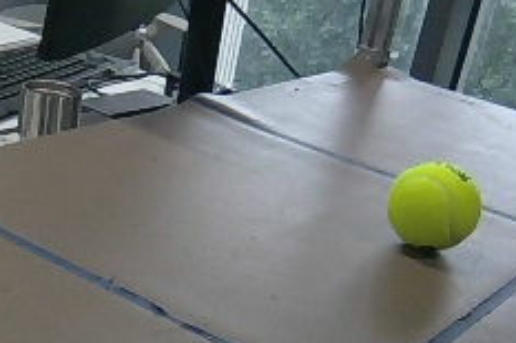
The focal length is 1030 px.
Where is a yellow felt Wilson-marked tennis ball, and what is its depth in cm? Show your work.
Position in the image: (435, 202)
Edge pixels: (388, 205), (481, 205)
Apparent size = 481 - 388 = 93 px
True size ≈ 6.6 cm
Depth = focal length · true size / apparent size = 1030 · 6.6 / 93 = 73.1 cm
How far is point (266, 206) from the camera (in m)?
0.816
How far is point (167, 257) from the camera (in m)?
0.700
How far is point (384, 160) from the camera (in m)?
0.979
